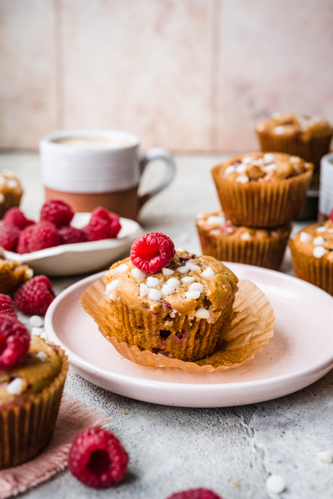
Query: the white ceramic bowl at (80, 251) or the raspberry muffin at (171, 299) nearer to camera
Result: raspberry muffin
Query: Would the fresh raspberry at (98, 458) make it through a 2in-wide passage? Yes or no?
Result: Yes.
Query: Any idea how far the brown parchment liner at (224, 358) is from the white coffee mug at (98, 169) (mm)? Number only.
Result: 245
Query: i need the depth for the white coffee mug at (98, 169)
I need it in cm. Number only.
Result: 62.9
